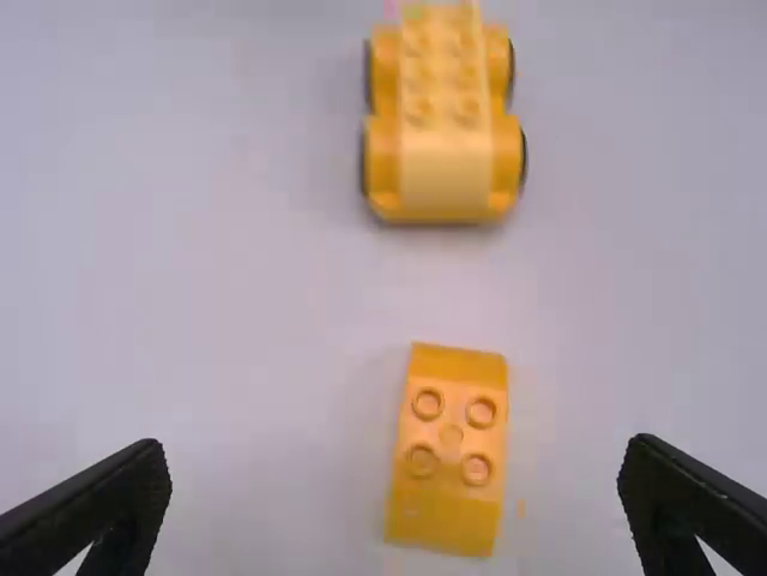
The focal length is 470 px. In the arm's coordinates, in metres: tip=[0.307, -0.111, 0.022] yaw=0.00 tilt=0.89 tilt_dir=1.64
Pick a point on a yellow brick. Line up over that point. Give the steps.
Yellow brick: at (447, 451)
Where the gripper would land: (408, 474)
Gap right in the picture ≈ 0.011 m
Gap up in the picture ≈ 0.006 m
Picture right, in the arm's axes = (cos(yaw), sin(yaw)) = (cos(0.00), sin(0.00)) = (1.000, 0.000)
Picture up, in the arm's axes = (-sin(yaw), cos(yaw)) = (0.000, 1.000)
Move = gap right × picture right + gap up × picture up = 0.011 × (1.000, 0.000) + 0.006 × (0.000, 1.000) = (0.011, 0.006) m
Target = tip + move = (0.307, -0.111) + (0.011, 0.006) = (0.318, -0.105) m
Distance to move = √(0.011² + 0.006²) = 0.013 m
Lined up before moving (within 0.02 m)? 0.013 < 0.02, so yes
